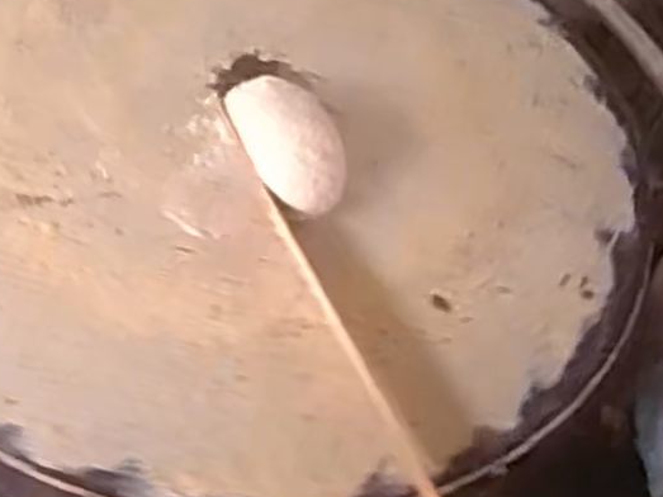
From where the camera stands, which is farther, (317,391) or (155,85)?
(155,85)

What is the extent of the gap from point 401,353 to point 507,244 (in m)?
0.126

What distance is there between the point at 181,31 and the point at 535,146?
0.303 meters

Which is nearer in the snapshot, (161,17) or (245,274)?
(245,274)

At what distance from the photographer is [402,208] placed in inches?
27.27

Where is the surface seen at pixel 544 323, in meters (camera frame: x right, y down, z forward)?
(0.146, 0.052, 0.668)

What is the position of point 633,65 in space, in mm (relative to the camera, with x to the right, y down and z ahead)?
(277, -171, 899)

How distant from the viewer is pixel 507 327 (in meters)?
0.660

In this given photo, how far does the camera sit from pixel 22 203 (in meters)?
0.644

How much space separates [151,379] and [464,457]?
0.204 m

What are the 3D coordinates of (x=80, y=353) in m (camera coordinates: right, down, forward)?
(-0.165, 0.069, 0.588)

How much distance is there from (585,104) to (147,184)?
0.376 m

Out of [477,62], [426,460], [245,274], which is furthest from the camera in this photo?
[477,62]

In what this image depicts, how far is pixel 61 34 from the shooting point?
2.439 feet

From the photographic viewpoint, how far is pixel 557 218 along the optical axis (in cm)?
72.0

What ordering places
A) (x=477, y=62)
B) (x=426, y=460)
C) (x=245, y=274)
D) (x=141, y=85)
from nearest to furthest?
(x=426, y=460) < (x=245, y=274) < (x=141, y=85) < (x=477, y=62)

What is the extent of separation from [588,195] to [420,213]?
0.462 ft

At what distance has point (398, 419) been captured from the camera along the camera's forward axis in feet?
1.971

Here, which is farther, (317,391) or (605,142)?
(605,142)

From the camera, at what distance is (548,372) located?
650 mm

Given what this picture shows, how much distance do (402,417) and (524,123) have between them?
29.0 centimetres

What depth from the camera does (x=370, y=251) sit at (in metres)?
0.668

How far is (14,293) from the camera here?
1.965 ft
